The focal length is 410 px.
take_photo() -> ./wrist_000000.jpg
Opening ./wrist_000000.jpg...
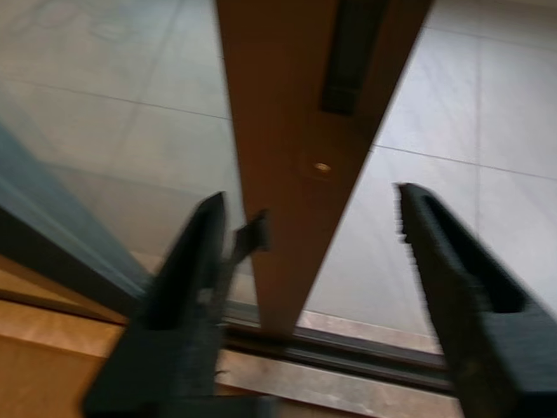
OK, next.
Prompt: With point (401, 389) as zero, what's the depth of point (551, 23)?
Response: 48 cm.

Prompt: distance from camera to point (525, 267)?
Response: 124 cm.

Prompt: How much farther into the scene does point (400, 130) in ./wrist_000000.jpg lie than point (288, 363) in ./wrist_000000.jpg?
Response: 30 cm.

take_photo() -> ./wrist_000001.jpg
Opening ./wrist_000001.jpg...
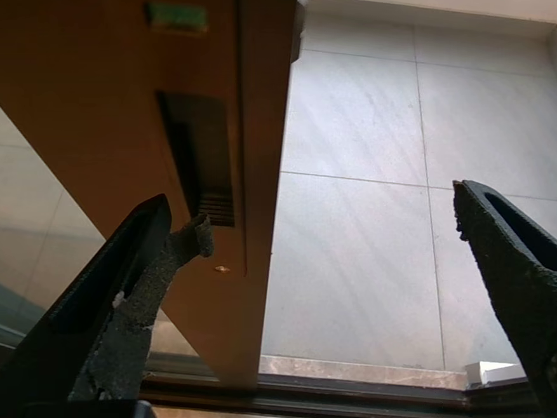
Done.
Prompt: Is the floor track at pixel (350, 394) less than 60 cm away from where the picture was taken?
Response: No.

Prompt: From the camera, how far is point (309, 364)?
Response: 112 cm.

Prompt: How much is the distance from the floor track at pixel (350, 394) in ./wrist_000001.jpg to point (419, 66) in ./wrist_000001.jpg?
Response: 122 cm.

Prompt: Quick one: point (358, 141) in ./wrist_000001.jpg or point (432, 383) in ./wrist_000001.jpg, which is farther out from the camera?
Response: Point (358, 141) in ./wrist_000001.jpg.

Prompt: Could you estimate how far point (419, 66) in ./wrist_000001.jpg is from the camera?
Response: 157 cm.

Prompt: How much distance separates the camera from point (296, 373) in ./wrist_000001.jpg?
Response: 110 cm.

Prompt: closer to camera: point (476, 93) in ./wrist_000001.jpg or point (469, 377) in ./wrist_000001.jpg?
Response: Point (469, 377) in ./wrist_000001.jpg.

